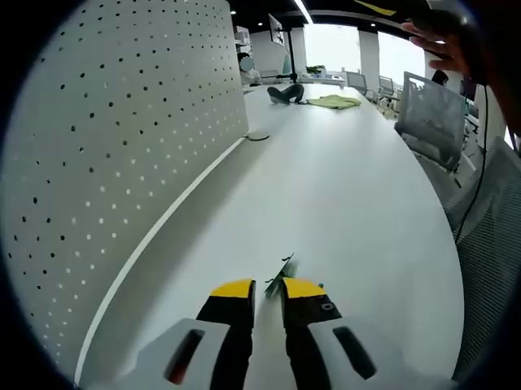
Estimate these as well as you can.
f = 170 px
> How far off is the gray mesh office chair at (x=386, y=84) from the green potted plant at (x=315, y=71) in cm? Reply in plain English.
Best guess: 209.5 centimetres.
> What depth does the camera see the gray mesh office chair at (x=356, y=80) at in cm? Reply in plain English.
It's about 261.9 centimetres away.
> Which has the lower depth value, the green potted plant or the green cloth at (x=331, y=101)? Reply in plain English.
The green cloth is the nearer one.
